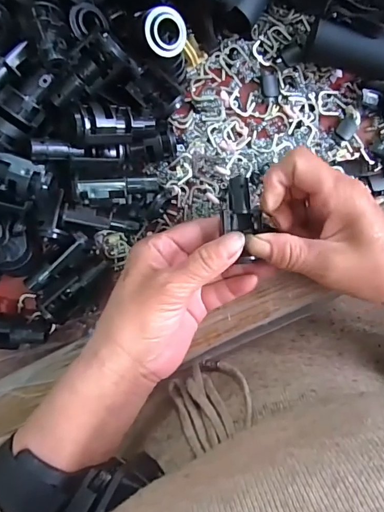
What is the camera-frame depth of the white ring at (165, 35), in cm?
24.3
